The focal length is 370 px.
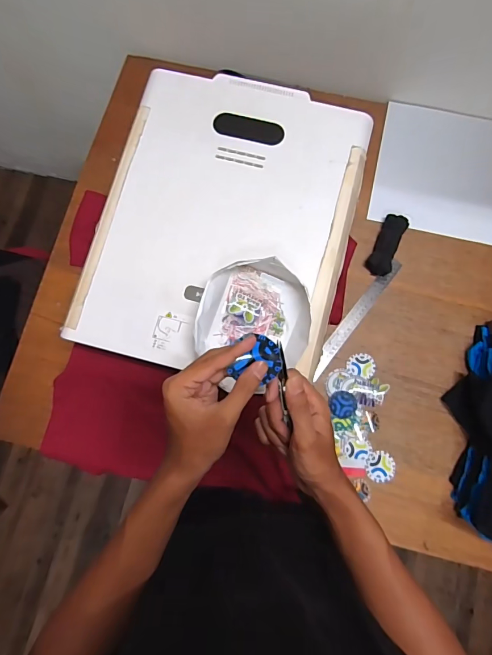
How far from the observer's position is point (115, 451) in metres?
0.711

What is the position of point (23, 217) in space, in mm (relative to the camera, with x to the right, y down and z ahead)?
(-1035, -513, 1739)

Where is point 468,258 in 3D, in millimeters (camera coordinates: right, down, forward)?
(458, -142, 771)

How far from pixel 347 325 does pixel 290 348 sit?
0.779 feet

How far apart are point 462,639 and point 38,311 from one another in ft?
5.825

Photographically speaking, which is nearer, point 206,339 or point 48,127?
point 206,339

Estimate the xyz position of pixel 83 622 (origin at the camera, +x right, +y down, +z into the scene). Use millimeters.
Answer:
(-142, 258, 328)

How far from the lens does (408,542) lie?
0.677 metres

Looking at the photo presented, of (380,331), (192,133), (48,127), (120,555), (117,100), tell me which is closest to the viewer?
(120,555)

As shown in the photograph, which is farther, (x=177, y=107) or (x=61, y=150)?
(x=61, y=150)

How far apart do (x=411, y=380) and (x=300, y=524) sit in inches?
15.29

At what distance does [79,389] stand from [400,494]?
626 mm

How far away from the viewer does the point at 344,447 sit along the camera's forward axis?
2.324 ft

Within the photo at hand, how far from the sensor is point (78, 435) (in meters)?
0.704

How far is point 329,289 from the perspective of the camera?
59.9cm

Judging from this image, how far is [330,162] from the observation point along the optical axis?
62.3 centimetres

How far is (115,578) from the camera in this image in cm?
34.1

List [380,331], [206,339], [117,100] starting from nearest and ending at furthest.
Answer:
[206,339] → [380,331] → [117,100]

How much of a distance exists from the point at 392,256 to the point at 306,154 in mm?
286

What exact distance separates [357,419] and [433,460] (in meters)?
0.159

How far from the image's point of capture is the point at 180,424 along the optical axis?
355 mm

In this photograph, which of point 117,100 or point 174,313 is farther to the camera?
point 117,100

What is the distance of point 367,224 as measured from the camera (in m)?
0.788
